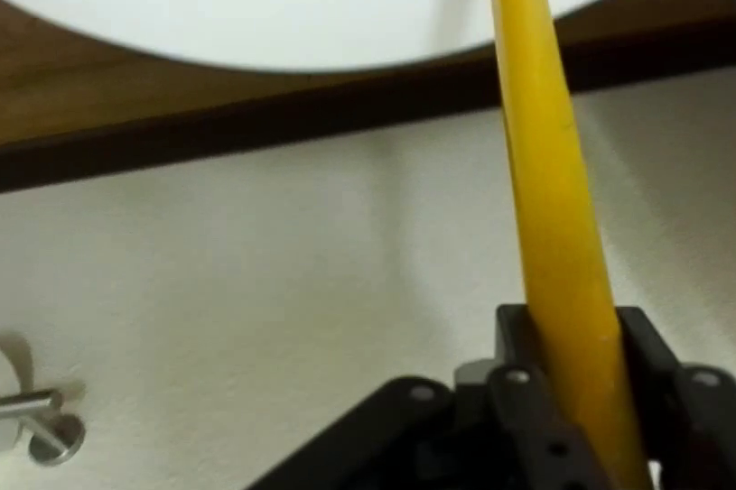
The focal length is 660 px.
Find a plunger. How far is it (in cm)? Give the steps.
Pixel: (559, 244)
Opposite edges: (518, 230), (594, 214)
Apparent size = sqrt((594 - 518)**2 + (230 - 214)**2) = 78 px
True size ~ 2.0 cm
Distance = focal length * true size / apparent size = 660 * 2.0 / 78 = 16.9 cm
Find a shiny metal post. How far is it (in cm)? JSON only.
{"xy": [15, 405], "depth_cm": 56.4}
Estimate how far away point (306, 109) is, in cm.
90.2
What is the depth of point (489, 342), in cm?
64.4
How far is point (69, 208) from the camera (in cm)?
84.0
